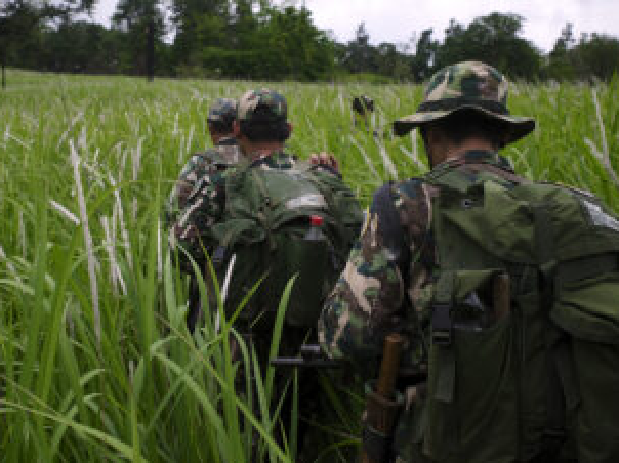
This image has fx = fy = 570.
Tell me how far into the scene the soldier's backpack seen at (558,337) sits, measured from the camera.
A) 0.50 m
B) 1.06 m
-> B)
Is the equipment pouch seen at (472,377) in excess of 0.5 m from the lens?
A) No
B) Yes
-> B)
Give me the range from the camera to the green bucket hat seen at (466,97).
A) 0.92 m
B) 1.38 m
-> B)
How much further from the lens than point (562,250) is point (310,427)?
A) 0.45 m
B) 0.88 m
-> B)
how far away is the rifle seen at (376,435) from the camera in this shot
A) 1.27 m
B) 3.84 m
C) 0.73 m
D) 2.21 m
-> A)
How far away does point (376,433) sit from the point where this was shot?
A) 0.73 m
B) 2.22 m
C) 1.27 m
D) 0.42 m
-> C)
what is distance of point (312,257) to the camera
A) 3.39 m
B) 6.57 m
C) 1.75 m
D) 12.75 m
-> C)
I'd like to know the distance between the rifle seen at (376,435) and the green bucket hat seen at (466,97).
A) 0.81 m
B) 1.63 m
-> A)
